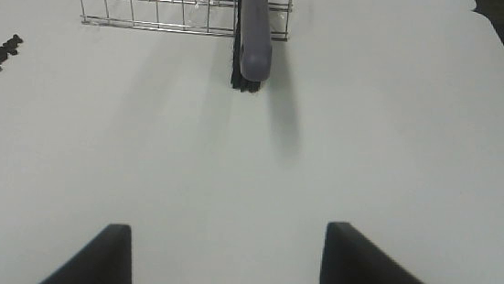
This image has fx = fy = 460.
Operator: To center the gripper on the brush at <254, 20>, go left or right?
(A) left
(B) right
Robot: B
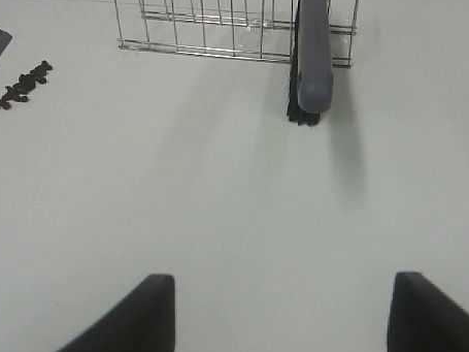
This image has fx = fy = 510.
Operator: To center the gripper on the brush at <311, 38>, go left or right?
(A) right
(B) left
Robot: A
